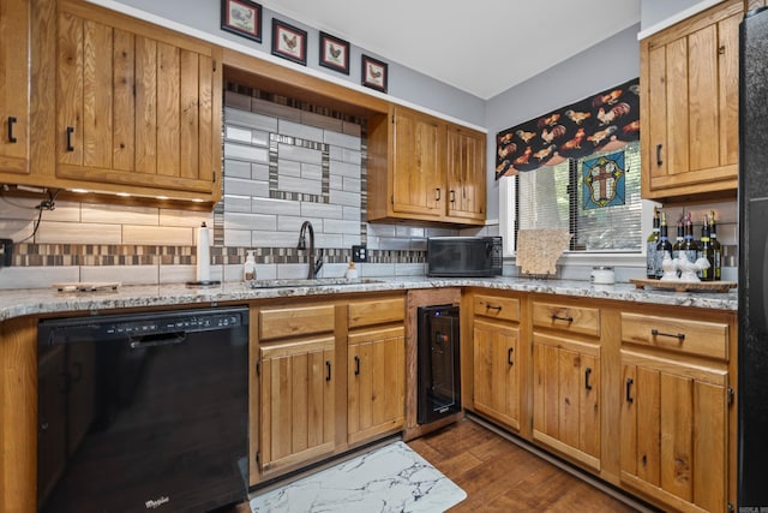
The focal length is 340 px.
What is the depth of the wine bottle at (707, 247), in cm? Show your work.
Edge pixels: (706, 214), (706, 281)
Actual span ≈ 33.1 cm
Span in pixels = 281 − 214 = 67 px
Depth = focal length × actual span ÷ span in pixels = 340 × 33.1 ÷ 67 = 168.0 cm
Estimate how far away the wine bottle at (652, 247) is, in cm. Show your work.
Edge pixels: (655, 207), (649, 278)
Actual span ≈ 39.5 cm
Span in pixels = √((655 − 649)² + (278 − 207)²) = 71 px
Depth = focal length × actual span ÷ span in pixels = 340 × 39.5 ÷ 71 = 189.2 cm
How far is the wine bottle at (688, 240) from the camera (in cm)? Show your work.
Edge pixels: (688, 211), (688, 263)
Actual span ≈ 26.5 cm
Span in pixels = 263 − 211 = 52 px
Depth = focal length × actual span ÷ span in pixels = 340 × 26.5 ÷ 52 = 173.3 cm
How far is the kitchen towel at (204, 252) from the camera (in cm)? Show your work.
Edge pixels: (203, 222), (202, 282)
Actual span ≈ 32.8 cm
Span in pixels = √((203 − 202)² + (282 − 222)²) = 60 px
Depth = focal length × actual span ÷ span in pixels = 340 × 32.8 ÷ 60 = 185.9 cm
